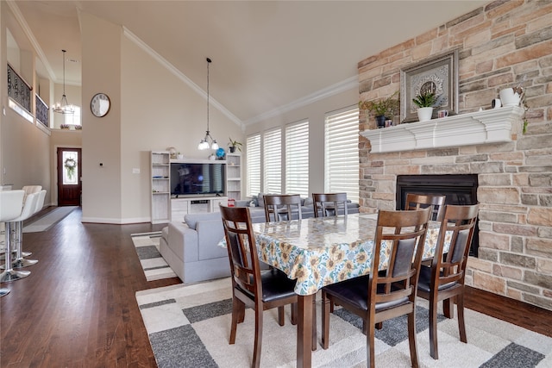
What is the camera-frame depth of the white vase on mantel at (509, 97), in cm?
272.9
